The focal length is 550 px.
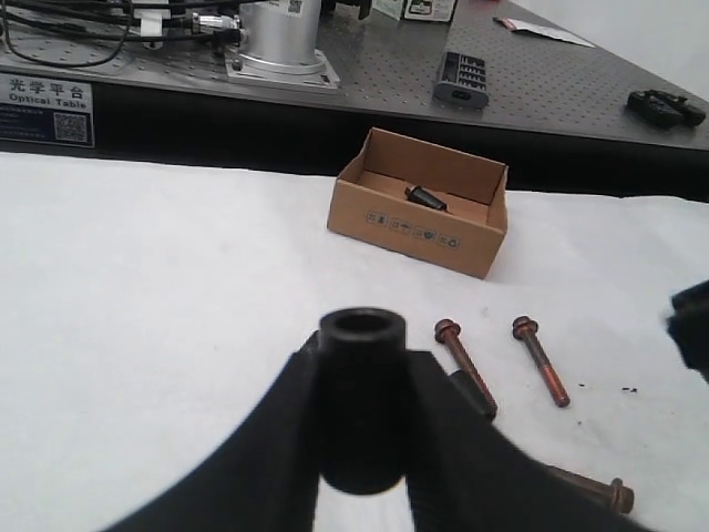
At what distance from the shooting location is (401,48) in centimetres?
88.8

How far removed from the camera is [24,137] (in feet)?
1.837

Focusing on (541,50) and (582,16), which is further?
(582,16)

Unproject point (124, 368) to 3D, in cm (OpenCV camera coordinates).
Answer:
(-13.5, 7.4, 32.2)

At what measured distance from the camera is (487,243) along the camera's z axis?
0.458 meters

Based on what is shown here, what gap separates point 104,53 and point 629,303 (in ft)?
1.917

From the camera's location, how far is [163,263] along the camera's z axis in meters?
0.409

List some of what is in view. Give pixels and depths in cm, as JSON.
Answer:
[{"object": "upright black sleeve", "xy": [360, 400], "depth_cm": 10.3}, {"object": "cardboard box", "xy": [421, 216], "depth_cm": 46.2}]

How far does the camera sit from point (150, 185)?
19.58 inches

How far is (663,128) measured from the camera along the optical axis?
0.793m

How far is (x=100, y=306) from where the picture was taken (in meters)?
0.360

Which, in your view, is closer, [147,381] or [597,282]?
[147,381]

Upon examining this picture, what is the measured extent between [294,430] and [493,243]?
0.394m

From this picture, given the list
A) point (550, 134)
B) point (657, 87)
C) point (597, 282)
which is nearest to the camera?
point (597, 282)

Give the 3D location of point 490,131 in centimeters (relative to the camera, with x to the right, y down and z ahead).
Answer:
(16.3, -13.4, 66.1)

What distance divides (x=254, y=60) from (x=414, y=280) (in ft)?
1.112

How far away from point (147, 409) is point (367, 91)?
478 millimetres

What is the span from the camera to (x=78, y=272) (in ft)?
1.255
